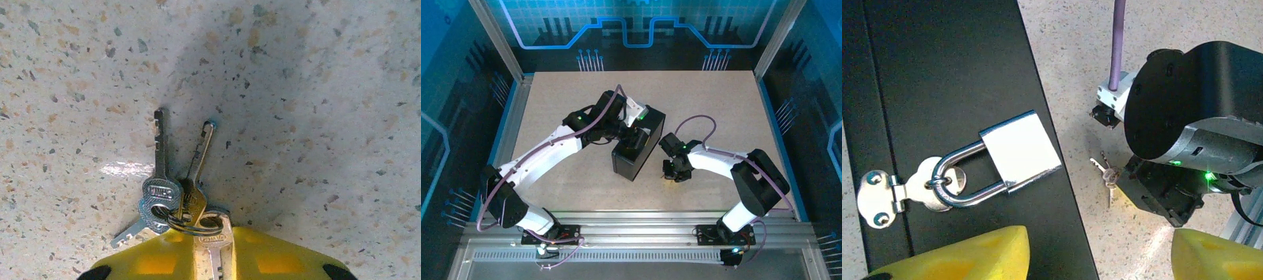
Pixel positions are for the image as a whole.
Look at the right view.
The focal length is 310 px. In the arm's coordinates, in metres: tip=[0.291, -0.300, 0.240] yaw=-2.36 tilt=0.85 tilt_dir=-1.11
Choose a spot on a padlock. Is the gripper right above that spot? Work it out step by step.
Padlock: pixel (1020, 151)
Spot straight below the gripper: (1061, 239)
Offset right in the image ~ -0.023 m
Offset up in the image ~ 0.036 m
Image right, in the arm's axes = (cos(yaw), sin(yaw)) = (cos(-2.36), sin(-2.36)) = (-0.710, -0.704)
Image up, in the arm's axes = (-sin(yaw), cos(yaw)) = (0.704, -0.710)
Move = offset right * image right + offset up * image up = -0.023 * (-0.710, -0.704) + 0.036 * (0.704, -0.710) = (0.042, -0.009) m
Target = tip + move = (0.291, -0.300) + (0.042, -0.009) = (0.333, -0.309) m
Length of the move = sqrt(0.042**2 + (-0.009)**2) = 0.043 m
Lined up (within 0.02 m)? 0.043 >= 0.02, so no
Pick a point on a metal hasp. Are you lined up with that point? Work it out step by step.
Metal hasp: pixel (881, 195)
Spot straight below the gripper: (1061, 239)
Offset right in the image ~ -0.074 m
Offset up in the image ~ 0.017 m
Image right, in the arm's axes = (cos(yaw), sin(yaw)) = (cos(-2.36), sin(-2.36)) = (-0.710, -0.704)
Image up, in the arm's axes = (-sin(yaw), cos(yaw)) = (0.704, -0.710)
Move = offset right * image right + offset up * image up = -0.074 * (-0.710, -0.704) + 0.017 * (0.704, -0.710) = (0.065, 0.040) m
Target = tip + move = (0.291, -0.300) + (0.065, 0.040) = (0.356, -0.260) m
Length of the move = sqrt(0.065**2 + 0.040**2) = 0.076 m
Lined up (within 0.02 m)? 0.076 >= 0.02, so no
